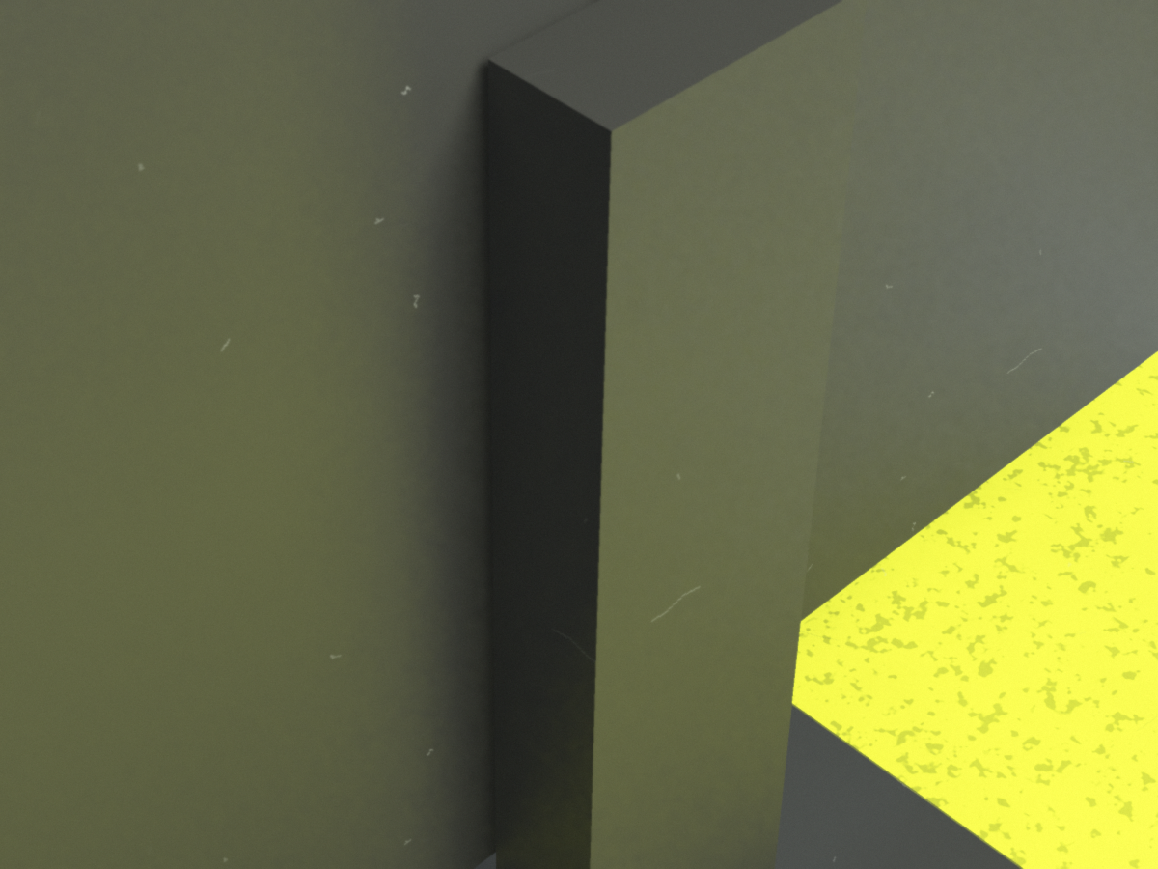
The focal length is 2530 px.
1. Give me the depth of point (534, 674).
44.0 centimetres.
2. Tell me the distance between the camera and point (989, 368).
54.0 centimetres.
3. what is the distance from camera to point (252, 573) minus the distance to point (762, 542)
-5.8 centimetres.
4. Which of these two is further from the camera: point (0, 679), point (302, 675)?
Point (302, 675).
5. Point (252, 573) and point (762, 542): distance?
10.1 centimetres.
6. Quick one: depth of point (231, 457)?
36.9 centimetres.
